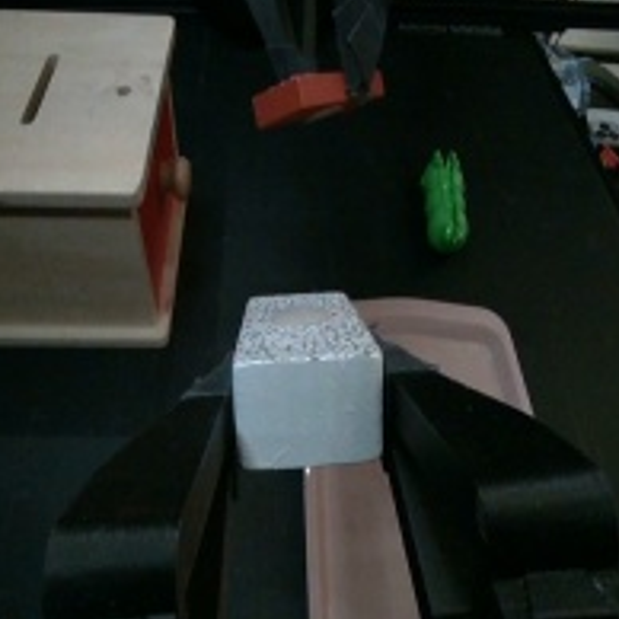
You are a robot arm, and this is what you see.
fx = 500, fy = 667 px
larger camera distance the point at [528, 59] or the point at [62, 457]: point at [528, 59]
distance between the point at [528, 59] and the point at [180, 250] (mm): 469
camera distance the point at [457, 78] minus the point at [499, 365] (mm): 200
